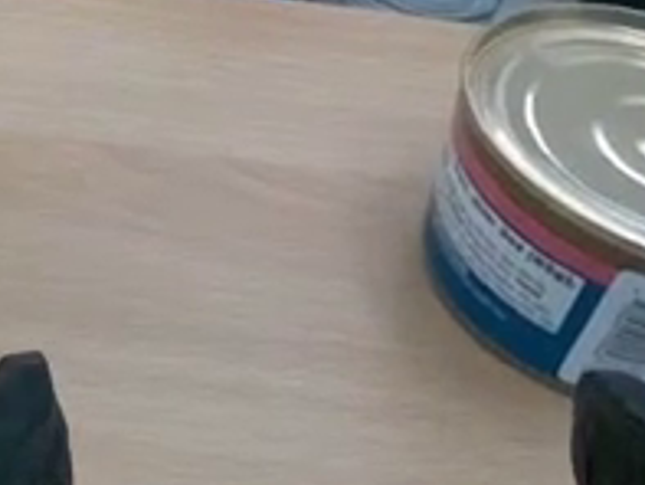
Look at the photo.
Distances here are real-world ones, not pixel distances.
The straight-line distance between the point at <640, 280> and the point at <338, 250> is 6.7 centimetres.
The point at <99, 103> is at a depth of 25.4 centimetres.
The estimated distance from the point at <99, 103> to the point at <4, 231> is 5.1 centimetres.
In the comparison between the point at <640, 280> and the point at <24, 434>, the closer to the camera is the point at <24, 434>.
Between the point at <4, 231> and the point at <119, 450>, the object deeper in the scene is the point at <4, 231>.
